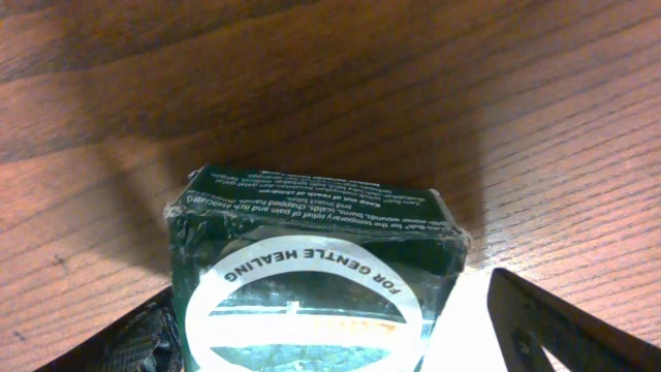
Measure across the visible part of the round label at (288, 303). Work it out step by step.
Physical size ≈ 5.0 cm
Edges: (188, 303), (418, 303)
Apparent size = 418 - 188 = 230 px
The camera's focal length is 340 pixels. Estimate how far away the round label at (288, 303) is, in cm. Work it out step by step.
Depth = focal length * physical size / apparent size = 340 * 5.0 / 230 = 7.4 cm
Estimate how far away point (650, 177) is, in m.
0.092
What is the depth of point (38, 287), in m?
0.104
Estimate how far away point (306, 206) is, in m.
0.073
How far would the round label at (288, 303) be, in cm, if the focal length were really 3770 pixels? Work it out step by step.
Depth = focal length * physical size / apparent size = 3770 * 5.0 / 230 = 82.0 cm
